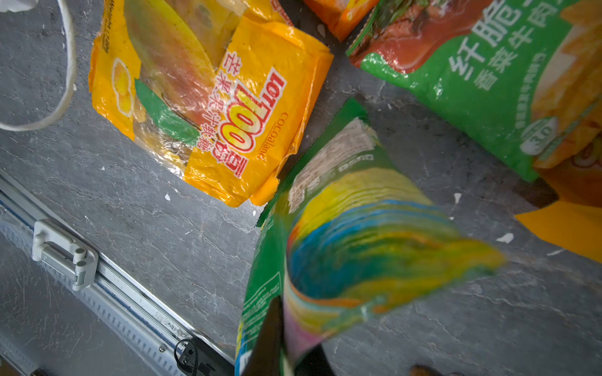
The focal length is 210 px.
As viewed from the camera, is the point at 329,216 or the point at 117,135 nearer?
the point at 329,216

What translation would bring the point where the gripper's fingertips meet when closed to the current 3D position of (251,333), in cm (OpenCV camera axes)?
(-1.6, 1.2, 0.2)

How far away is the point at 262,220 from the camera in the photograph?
0.673ft

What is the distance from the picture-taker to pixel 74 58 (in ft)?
0.759

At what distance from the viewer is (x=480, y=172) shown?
0.157m

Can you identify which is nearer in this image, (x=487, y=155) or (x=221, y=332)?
(x=487, y=155)

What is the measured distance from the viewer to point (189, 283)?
27.9 cm

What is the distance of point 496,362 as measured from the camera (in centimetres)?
19.2

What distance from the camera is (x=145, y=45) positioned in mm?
136

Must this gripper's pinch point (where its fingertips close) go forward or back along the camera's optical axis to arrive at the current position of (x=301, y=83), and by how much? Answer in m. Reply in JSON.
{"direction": "forward", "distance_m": 0.033}

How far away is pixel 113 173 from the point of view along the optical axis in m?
0.263

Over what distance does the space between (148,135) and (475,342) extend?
330 millimetres

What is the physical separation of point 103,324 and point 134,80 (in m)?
0.420

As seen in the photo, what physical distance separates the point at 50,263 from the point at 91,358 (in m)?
0.238

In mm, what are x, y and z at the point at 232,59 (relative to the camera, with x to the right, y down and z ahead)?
(-34, -72, 126)

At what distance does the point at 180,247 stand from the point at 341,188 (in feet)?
0.814

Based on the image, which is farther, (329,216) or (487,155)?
(487,155)

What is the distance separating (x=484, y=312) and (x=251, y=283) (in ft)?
0.684

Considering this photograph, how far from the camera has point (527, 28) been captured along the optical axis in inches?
4.30

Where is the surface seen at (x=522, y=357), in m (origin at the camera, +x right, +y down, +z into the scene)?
(0.206, 0.139, 0.185)

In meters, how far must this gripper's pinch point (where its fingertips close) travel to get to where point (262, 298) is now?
0.016

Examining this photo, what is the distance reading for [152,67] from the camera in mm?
139

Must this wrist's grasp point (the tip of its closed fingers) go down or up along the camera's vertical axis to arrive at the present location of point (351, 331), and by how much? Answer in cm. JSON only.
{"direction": "down", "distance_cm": 9.6}

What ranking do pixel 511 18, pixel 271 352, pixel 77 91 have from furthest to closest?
1. pixel 77 91
2. pixel 511 18
3. pixel 271 352

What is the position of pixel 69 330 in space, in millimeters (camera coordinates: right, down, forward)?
(-422, 258, 405)

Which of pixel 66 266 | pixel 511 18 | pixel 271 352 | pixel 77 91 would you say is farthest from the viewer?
pixel 66 266

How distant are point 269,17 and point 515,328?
0.968ft
